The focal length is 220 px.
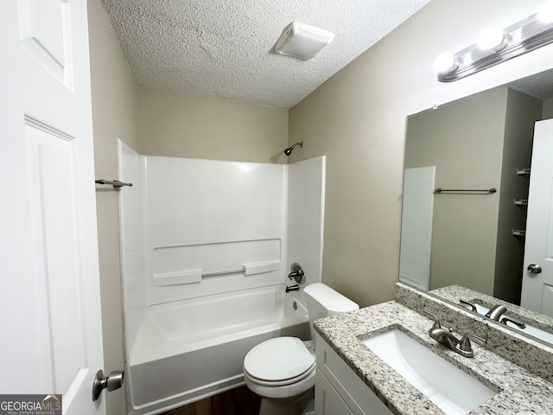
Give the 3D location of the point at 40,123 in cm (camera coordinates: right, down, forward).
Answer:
(-44, -16, 41)

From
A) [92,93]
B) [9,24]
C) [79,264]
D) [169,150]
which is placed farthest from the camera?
[169,150]

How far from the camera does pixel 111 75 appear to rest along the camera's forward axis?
4.01ft

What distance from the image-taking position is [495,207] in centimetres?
91

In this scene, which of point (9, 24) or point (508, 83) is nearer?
point (9, 24)

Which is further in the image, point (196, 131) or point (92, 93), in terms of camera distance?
point (196, 131)

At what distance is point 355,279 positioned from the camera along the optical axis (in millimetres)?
1556

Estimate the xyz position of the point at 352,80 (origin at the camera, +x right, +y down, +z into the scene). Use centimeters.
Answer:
(54, -89, 155)

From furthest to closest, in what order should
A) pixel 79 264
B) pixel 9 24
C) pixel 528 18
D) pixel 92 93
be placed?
pixel 92 93 > pixel 528 18 > pixel 79 264 > pixel 9 24

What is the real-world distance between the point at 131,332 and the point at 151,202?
104 centimetres

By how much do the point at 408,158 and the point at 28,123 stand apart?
1423 millimetres

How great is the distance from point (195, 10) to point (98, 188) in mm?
1008

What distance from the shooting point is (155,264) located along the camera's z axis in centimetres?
207

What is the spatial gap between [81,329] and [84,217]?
0.28 metres

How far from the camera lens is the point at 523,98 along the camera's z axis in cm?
83

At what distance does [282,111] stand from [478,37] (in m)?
1.77

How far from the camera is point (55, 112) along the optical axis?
1.51 feet

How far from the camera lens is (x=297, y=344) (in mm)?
1549

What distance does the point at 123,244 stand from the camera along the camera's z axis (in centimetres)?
140

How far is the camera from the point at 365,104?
1.46 m

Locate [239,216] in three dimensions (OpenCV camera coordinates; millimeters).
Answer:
(-389, 96, 2340)

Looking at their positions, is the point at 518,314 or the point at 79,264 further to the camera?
the point at 518,314

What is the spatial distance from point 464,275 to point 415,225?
0.30 m
